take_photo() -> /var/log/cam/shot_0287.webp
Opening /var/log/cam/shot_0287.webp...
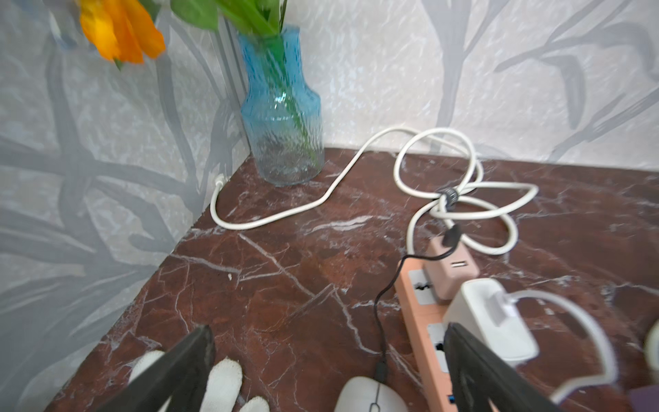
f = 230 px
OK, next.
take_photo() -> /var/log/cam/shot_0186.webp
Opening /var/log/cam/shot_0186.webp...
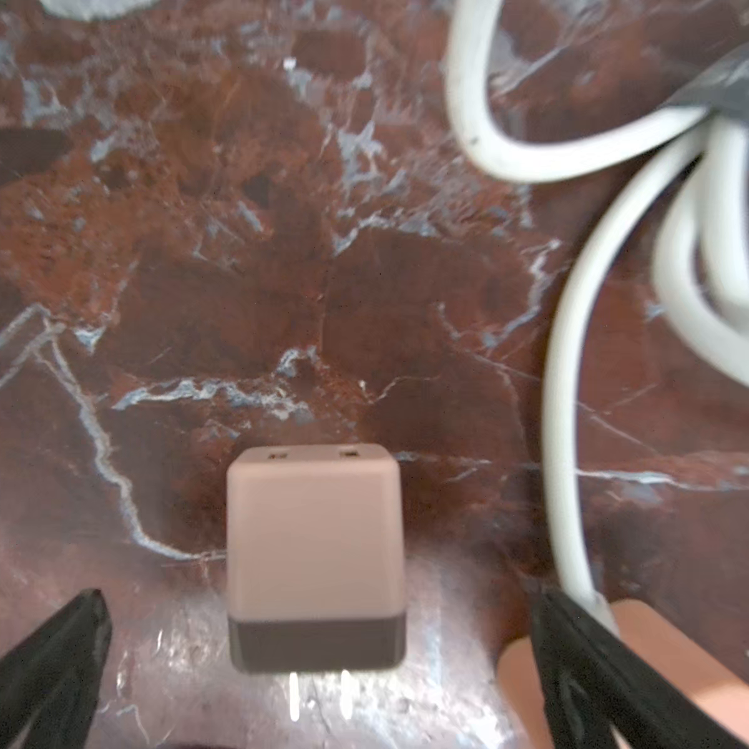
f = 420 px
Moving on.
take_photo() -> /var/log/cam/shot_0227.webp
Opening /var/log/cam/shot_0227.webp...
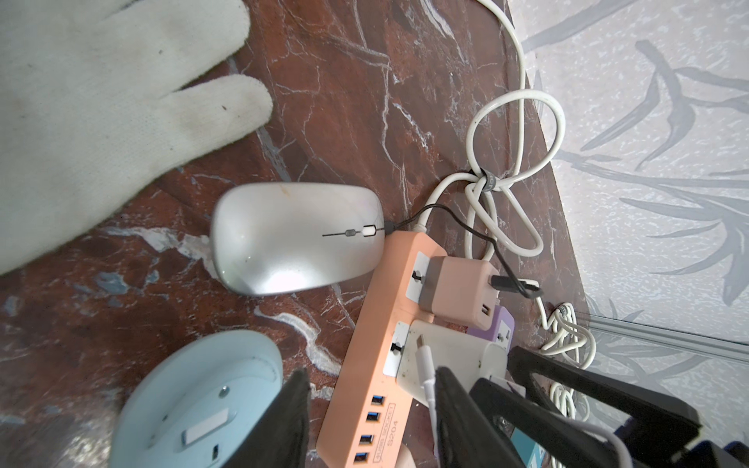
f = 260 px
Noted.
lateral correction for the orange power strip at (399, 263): right
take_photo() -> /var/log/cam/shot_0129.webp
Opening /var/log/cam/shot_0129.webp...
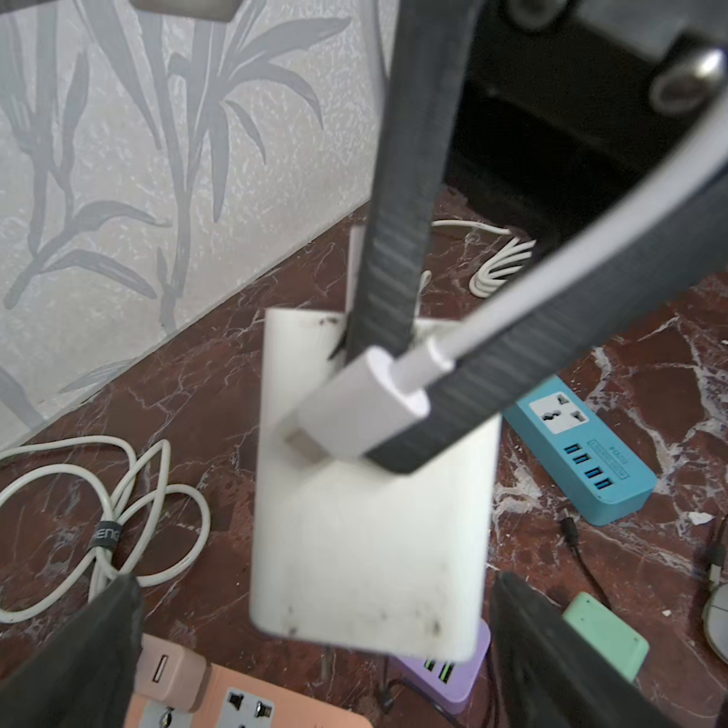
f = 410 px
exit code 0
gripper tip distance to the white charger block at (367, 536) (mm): 31
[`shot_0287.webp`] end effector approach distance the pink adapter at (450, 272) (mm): 75
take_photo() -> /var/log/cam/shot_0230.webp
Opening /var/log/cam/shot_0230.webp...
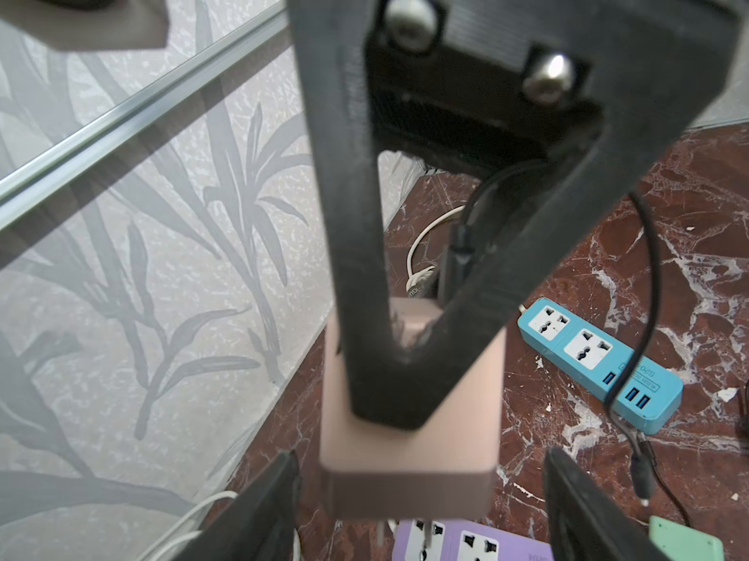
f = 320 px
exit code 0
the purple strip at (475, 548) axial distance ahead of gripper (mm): 86
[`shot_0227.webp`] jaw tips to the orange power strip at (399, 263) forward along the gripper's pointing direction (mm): 99
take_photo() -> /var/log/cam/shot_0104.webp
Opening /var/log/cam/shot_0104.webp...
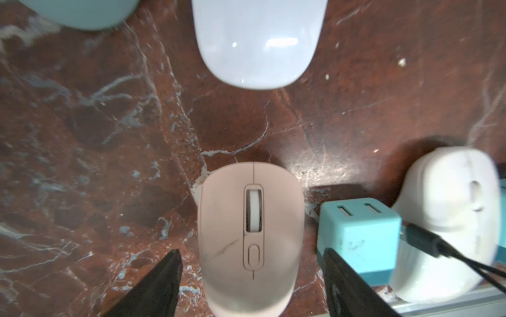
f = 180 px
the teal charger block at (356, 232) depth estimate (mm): 100
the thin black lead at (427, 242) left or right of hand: right
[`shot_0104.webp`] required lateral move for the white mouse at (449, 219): right
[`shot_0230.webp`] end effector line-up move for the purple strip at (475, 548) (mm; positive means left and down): (-48, 223)
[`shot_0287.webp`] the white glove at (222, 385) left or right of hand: left
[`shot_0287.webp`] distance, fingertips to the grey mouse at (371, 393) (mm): 122
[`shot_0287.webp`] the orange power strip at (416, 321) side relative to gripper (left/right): right
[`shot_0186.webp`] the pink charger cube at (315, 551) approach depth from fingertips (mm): 5
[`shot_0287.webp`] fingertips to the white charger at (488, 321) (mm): 111
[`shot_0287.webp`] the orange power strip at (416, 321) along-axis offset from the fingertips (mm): 72
